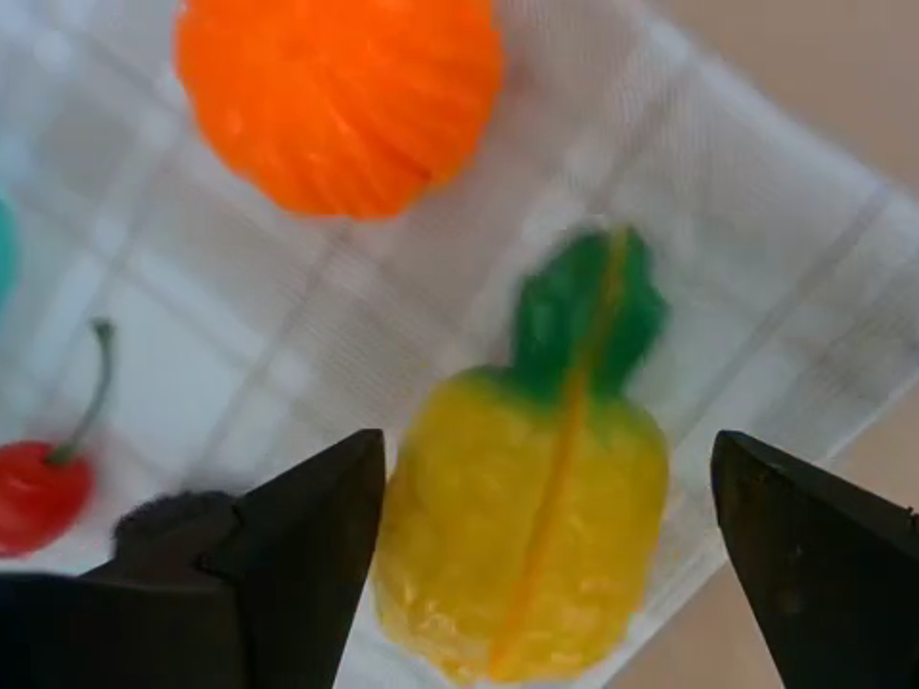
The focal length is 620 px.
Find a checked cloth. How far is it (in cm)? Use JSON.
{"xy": [778, 249], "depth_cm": 11.2}
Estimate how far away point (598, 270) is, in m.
0.106
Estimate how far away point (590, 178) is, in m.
0.116
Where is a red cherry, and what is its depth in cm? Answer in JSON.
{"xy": [18, 492], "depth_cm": 13.2}
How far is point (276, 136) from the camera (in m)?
0.091
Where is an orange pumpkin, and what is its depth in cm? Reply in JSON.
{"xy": [337, 96], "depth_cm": 8.7}
